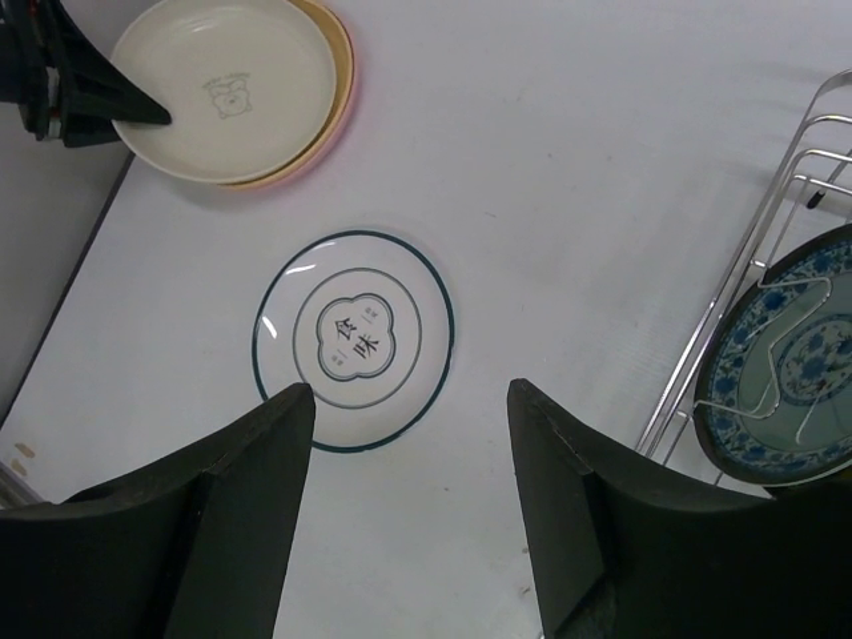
**Question:** Should you shift left or right to be lined up with the white plate at (353, 340)?
**Answer:** left

**Question:** What is the distance that the fingertips are from the small blue patterned plate at (786, 360)? Use centimetres.
**Answer:** 25.8 cm

**Question:** You're trying to reach the rack at (746, 265). Move left or right?
**Answer:** right

**Question:** 40 cm forward along the gripper axis — would that still leave it short of the white plate at (353, 340)?
**Answer:** no

